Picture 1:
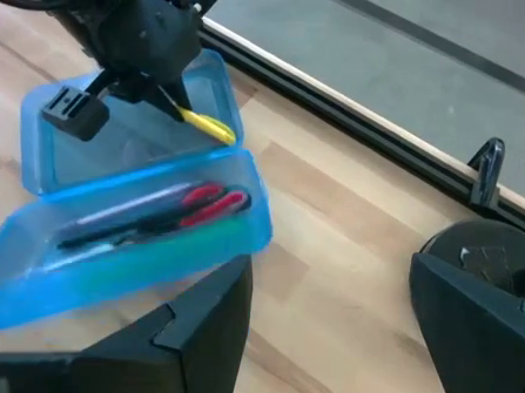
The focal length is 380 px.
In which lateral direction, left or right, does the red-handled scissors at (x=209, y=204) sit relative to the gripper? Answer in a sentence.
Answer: The answer is left.
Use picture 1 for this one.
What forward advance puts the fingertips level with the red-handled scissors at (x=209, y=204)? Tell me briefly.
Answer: About 24.7 cm along the axis.
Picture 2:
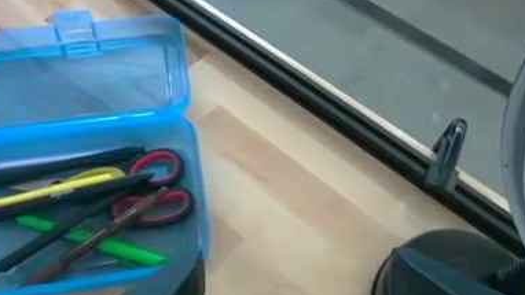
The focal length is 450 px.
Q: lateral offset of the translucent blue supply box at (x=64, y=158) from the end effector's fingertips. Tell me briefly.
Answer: Roughly 18.9 cm left.
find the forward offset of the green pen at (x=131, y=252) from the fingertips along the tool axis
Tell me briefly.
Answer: The green pen at (x=131, y=252): 21.9 cm.
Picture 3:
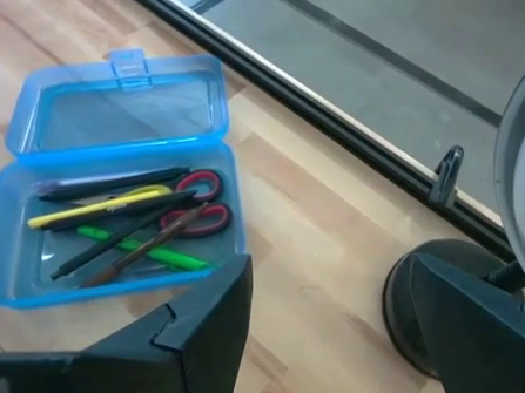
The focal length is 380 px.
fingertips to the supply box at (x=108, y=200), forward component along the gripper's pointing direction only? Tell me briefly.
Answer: 25.9 cm or so.
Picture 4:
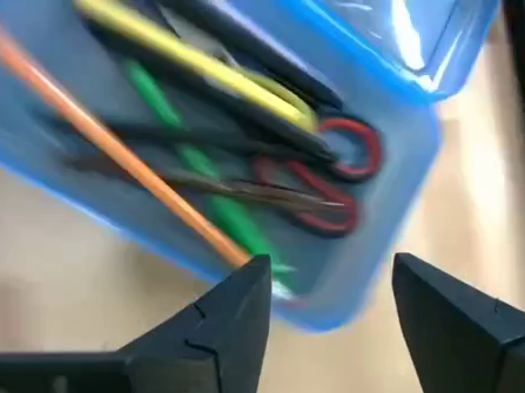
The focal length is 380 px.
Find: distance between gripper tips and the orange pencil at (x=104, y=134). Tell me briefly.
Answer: Estimated at 12.4 cm.
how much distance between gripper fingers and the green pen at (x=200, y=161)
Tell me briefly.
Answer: About 11.1 cm straight-line.
